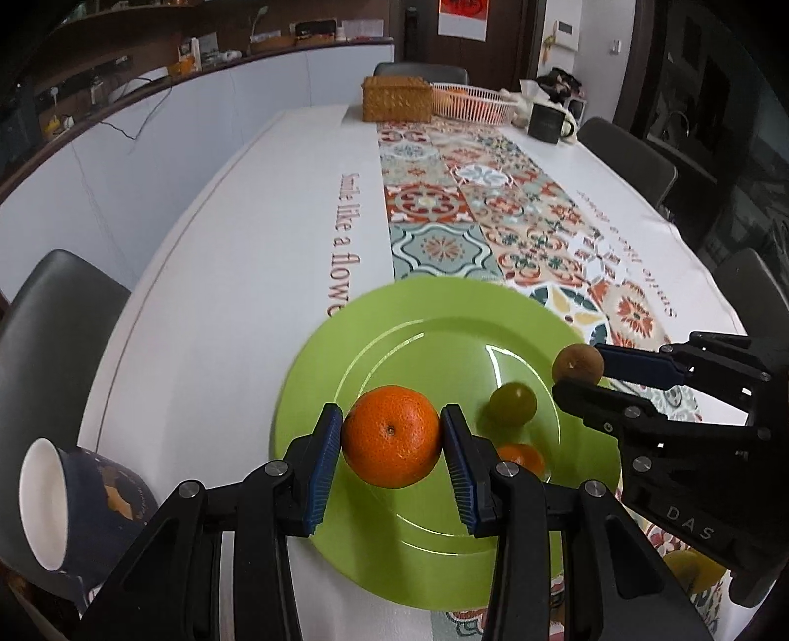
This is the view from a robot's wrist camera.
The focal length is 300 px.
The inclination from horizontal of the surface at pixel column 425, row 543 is 24°.
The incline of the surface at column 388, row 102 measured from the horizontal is 89°.
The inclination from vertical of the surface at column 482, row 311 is 73°.
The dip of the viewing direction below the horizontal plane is 52°.
